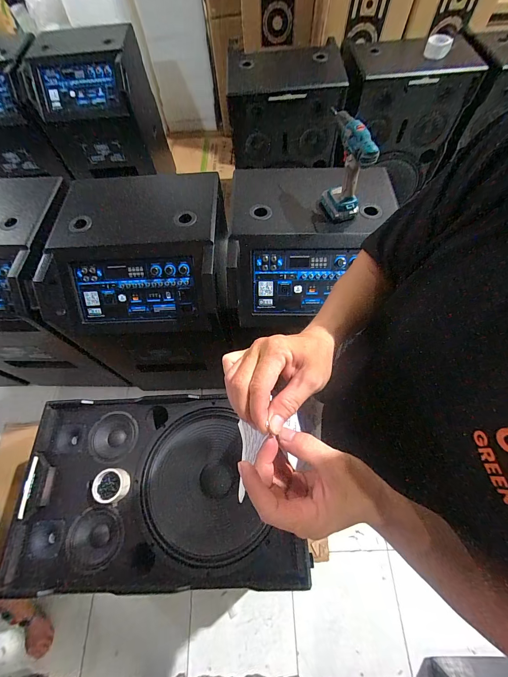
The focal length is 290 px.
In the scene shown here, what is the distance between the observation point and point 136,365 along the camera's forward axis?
1.133 meters

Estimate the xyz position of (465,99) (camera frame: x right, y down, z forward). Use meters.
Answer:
(0.985, -1.112, 1.327)

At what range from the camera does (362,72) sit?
5.173 feet

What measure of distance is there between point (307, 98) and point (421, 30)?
0.899 meters

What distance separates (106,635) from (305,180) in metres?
1.791

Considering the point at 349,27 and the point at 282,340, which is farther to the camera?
the point at 349,27

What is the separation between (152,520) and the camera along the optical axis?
2.669 ft

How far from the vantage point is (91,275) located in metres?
0.867

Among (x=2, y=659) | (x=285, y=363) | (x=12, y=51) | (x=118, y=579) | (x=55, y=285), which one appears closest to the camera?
(x=285, y=363)

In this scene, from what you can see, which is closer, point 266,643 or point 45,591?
point 45,591

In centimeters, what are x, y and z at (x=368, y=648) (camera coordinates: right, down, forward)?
(42.1, 113.9, 104.6)

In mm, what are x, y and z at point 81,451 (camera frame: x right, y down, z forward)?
(-564, 369, 932)

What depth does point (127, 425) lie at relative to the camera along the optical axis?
3.148 ft

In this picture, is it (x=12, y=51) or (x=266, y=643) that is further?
(x=12, y=51)

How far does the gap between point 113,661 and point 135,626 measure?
119mm

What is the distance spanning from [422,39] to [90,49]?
1709 millimetres

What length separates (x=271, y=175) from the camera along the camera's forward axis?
931 millimetres

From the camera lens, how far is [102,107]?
1.497 meters

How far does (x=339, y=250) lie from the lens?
0.827 m

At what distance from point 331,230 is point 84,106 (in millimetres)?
1575

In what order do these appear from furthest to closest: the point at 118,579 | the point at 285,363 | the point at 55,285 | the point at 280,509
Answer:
the point at 55,285 > the point at 118,579 > the point at 285,363 > the point at 280,509

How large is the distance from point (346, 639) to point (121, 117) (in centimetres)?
261.5

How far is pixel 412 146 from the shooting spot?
1466mm
